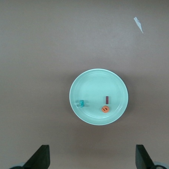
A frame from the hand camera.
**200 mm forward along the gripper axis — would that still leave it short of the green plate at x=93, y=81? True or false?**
True

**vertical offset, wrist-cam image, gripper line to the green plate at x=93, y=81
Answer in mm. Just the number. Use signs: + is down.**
-70

